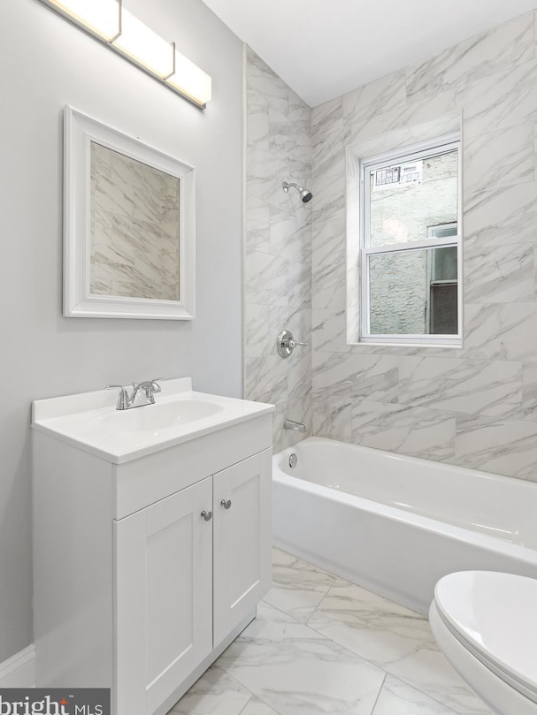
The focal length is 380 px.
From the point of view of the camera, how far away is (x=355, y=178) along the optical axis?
8.15 feet

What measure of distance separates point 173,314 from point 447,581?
132 cm

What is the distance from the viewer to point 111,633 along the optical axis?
92 centimetres

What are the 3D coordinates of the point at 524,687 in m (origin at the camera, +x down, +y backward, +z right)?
(0.68, -0.80, 0.53)

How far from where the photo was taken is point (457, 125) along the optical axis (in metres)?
2.07

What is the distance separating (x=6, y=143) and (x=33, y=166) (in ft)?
0.27

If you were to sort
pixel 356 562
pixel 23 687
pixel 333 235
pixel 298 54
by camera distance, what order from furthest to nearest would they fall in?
1. pixel 333 235
2. pixel 298 54
3. pixel 356 562
4. pixel 23 687

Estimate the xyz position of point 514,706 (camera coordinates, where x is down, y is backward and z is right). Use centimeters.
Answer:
(72, -81, 51)

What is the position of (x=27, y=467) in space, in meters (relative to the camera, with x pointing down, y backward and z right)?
(0.34, -1.19, -0.74)

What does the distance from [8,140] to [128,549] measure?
118 cm

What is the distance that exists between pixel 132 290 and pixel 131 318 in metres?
0.11

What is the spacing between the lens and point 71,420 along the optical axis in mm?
1210

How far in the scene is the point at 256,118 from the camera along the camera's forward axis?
80.8 inches

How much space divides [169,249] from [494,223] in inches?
63.3

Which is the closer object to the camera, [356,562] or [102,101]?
[102,101]

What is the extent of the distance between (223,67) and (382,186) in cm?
121

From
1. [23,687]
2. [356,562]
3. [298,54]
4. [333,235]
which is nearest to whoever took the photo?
[23,687]

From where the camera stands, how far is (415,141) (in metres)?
2.23

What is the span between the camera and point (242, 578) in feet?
4.34

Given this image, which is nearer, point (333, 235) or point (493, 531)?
point (493, 531)

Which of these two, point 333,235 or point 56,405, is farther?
point 333,235

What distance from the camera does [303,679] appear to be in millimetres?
1260

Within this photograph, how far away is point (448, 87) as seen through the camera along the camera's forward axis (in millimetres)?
2017
